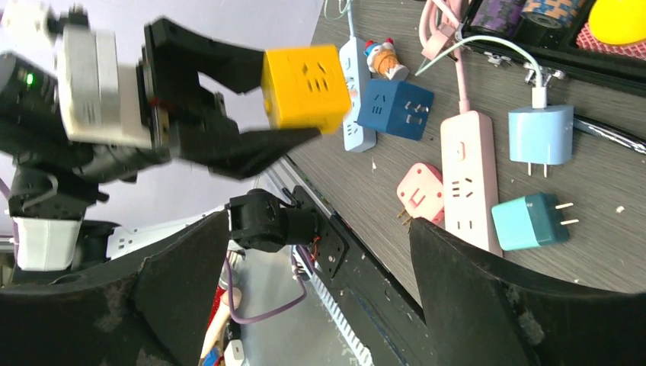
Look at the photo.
With only the camera's flash lighting them and equally reflective surfaces, which should I tell someone will look dimmer, the blue charger at (542, 126) or the ice-cream-cone toy at (384, 64)?
(A) the blue charger (B) the ice-cream-cone toy

B

After turning the image 90 degrees clockwise, is the teal plug at (530, 223) below or above the pink plug at (420, 188)?
(A) below (B) above

A

Would pushing the ice-cream-cone toy at (384, 64) toward the blue charger at (542, 126) send it rightward in this image?
(A) yes (B) no

A

Ranked by vertical place in the image, with rank 1 nearest the top edge, which of the blue cube at (395, 102) or the pink plug at (420, 188) has the higher-numbered rank?
(A) the blue cube (B) the pink plug

B

Shifting the blue charger at (542, 126) which way, right or left in the camera view, would widen the horizontal gap between it and the ice-cream-cone toy at (384, 64)?
(A) left (B) right

B

